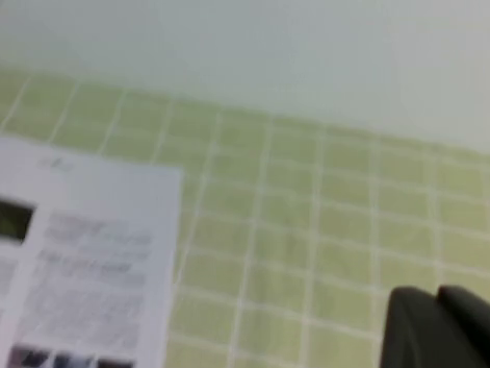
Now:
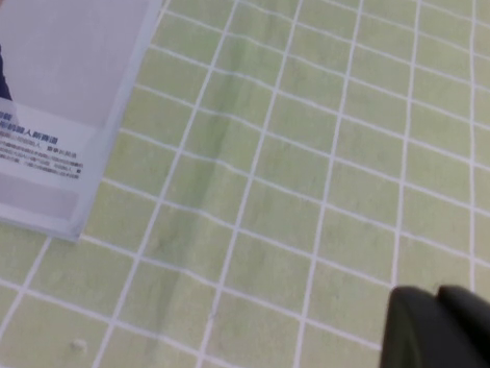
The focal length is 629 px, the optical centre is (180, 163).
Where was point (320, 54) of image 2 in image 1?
[338, 272]
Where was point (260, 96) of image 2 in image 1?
[285, 332]
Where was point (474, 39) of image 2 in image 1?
[489, 224]
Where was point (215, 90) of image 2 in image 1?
[241, 333]
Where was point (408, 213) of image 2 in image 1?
out of view
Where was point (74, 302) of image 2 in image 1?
out of view
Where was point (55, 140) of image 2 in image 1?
out of view
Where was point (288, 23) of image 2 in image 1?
[303, 241]
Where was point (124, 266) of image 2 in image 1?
out of view
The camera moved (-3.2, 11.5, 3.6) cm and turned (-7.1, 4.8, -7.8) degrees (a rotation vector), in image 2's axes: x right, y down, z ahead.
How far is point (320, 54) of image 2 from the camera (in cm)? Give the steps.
Same point in image 1: (338, 272)
Lens distortion: small
Without the rotation = (338, 272) rotated by (7.1, -4.8, 7.8) degrees = (271, 208)
Parallax in y = 208 − 54 = 154 px
Pixels from centre = 208 − 163 = 45 px
Depth = (focal length × move down − pixels from centre × move ahead) / parallax = (629 × 11.5 − 45 × 3.6) / 154 = (7233.5 − 162) / 154 = 7071.5 / 154 = 45.9 cm
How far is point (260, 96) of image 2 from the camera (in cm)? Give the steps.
Same point in image 1: (285, 332)
Lens distortion: small
Without the rotation = (285, 332) rotated by (7.1, -4.8, 7.8) degrees = (212, 258)
Parallax in y = 258 − 96 = 162 px
Pixels from centre = 258 − 163 = 95 px
Depth = (focal length × move down − pixels from centre × move ahead) / parallax = (629 × 11.5 − 95 × 3.6) / 162 = (7233.5 − 342) / 162 = 6891.5 / 162 = 42.5 cm
